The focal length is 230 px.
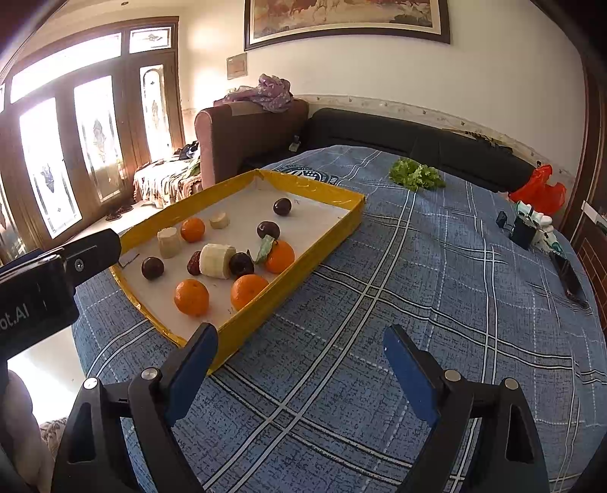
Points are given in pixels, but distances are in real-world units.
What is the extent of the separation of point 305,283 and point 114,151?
10.387 feet

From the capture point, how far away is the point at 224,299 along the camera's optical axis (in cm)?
22.2

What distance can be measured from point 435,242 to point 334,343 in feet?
0.738

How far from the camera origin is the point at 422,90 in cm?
113.6

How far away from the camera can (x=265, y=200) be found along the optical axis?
38.8 centimetres

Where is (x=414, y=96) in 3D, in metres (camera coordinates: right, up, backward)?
(0.813, 1.172, -1.198)

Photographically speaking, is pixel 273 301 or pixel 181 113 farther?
pixel 181 113

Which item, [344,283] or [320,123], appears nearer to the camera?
[344,283]

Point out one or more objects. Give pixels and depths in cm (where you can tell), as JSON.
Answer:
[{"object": "tray", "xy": [334, 235], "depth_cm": 26.2}, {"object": "desk", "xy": [379, 303], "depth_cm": 22.2}, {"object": "bag", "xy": [539, 192]}, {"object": "sofa", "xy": [379, 133], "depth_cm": 132.7}, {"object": "lettuce", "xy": [416, 173], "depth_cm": 49.1}]

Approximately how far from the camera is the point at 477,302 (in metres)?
0.217

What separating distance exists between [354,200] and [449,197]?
0.293 meters

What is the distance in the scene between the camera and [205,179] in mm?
1383

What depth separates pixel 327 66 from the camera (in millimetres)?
1381

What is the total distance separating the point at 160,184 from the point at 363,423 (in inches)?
86.70

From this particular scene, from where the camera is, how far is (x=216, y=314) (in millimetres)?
207

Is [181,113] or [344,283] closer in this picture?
[344,283]

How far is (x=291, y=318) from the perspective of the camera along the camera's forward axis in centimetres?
21.0

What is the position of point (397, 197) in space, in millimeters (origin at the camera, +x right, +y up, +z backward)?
(190, 127, -416)
